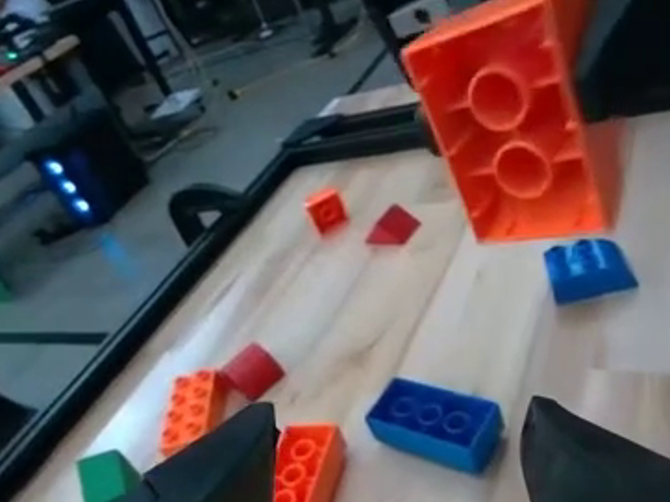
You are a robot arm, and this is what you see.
The red block at pixel (x=254, y=371) sits 15.8 in from the camera.
The estimated width of the red block at pixel (x=254, y=371) is 1.2 in.
The depth of the orange brick at pixel (x=308, y=469) is 12.4 in.
